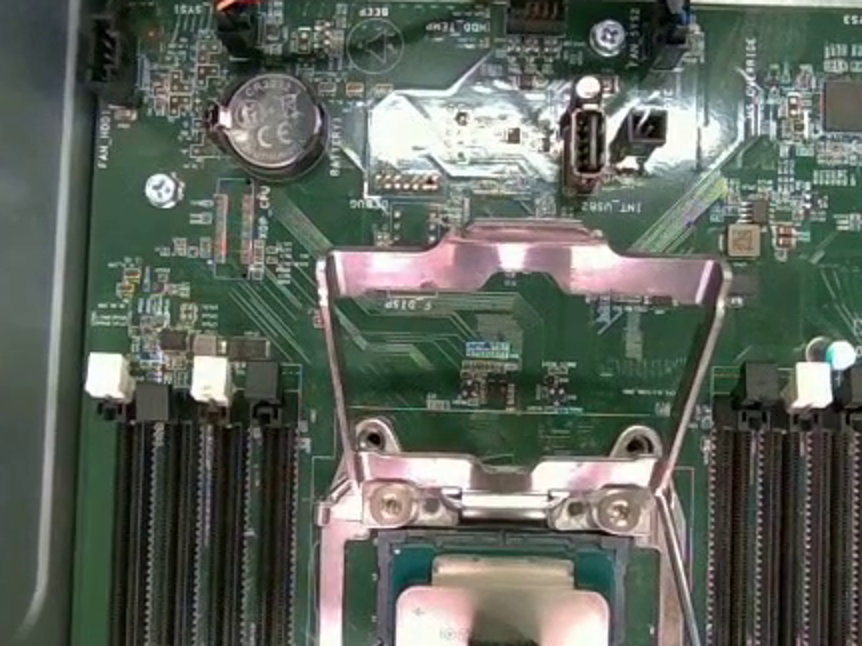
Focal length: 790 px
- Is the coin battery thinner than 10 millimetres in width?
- nope
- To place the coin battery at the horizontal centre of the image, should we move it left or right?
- right
